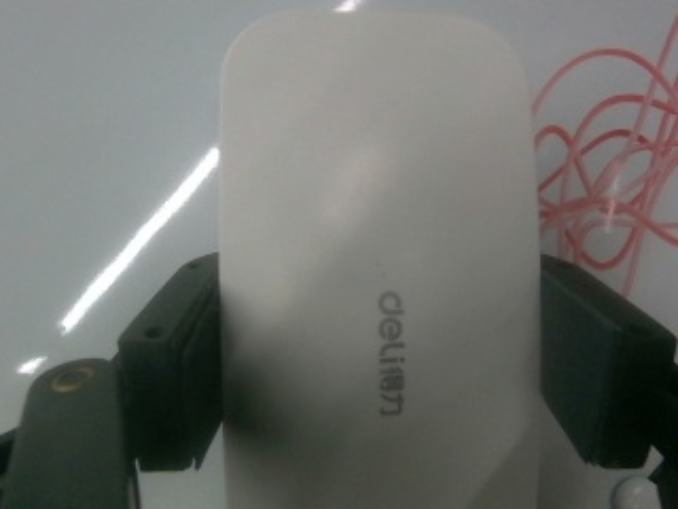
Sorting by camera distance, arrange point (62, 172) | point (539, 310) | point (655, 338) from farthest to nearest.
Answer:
point (62, 172), point (539, 310), point (655, 338)

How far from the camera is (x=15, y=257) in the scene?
0.119 metres

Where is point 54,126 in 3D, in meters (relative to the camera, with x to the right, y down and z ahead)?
(-0.075, -0.034, 0.119)

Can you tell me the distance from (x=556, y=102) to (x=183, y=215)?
0.103 meters

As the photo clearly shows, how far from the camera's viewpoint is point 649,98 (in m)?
0.123

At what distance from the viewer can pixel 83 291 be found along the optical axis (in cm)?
12.2

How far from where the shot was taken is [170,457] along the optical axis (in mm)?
70

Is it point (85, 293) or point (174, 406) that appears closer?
point (174, 406)

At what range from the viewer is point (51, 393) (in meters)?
0.062

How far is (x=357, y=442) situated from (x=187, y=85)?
9.8cm

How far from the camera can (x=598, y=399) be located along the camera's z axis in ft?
0.229

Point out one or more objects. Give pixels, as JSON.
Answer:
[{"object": "eraser", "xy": [373, 264]}]

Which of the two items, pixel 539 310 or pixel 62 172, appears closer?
pixel 539 310

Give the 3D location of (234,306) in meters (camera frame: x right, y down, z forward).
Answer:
(-0.019, 0.009, 0.082)

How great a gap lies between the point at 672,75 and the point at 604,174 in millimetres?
33

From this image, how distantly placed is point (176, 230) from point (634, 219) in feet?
0.401

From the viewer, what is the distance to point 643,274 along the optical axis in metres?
0.124

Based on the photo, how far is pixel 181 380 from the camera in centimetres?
6.7
